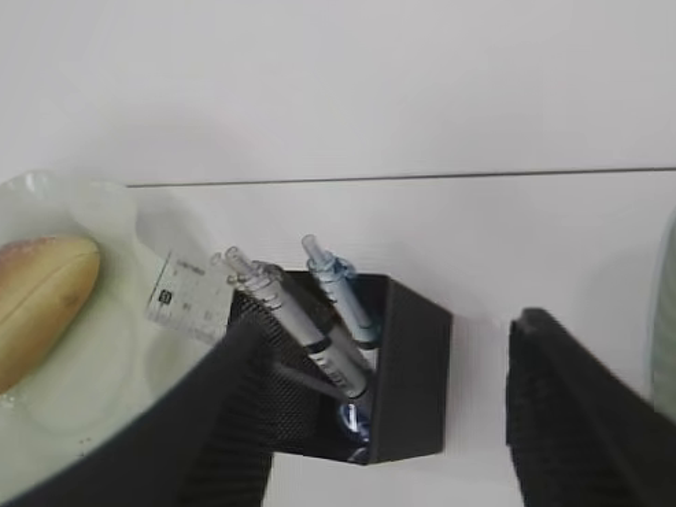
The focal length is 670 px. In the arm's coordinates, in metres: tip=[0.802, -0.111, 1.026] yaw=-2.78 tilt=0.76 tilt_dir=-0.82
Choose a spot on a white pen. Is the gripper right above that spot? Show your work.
White pen: at (331, 270)
Going straight down, the gripper lands at: (541, 357)
Offset right in the image ≈ -0.065 m
Offset up in the image ≈ 0.031 m
Image right, in the arm's axes = (cos(yaw), sin(yaw)) = (cos(-2.78), sin(-2.78)) = (-0.935, -0.354)
Image up, in the arm's axes = (-sin(yaw), cos(yaw)) = (0.354, -0.935)
Move = offset right · image right + offset up · image up = -0.065 · (-0.935, -0.354) + 0.031 · (0.354, -0.935) = (0.072, -0.006) m
Target = tip + move = (0.802, -0.111) + (0.072, -0.006) = (0.874, -0.117) m
Distance to move = √(0.072² + (-0.006)²) = 0.072 m
Lined up (within 0.02 m)? 0.072 ≥ 0.02, so no
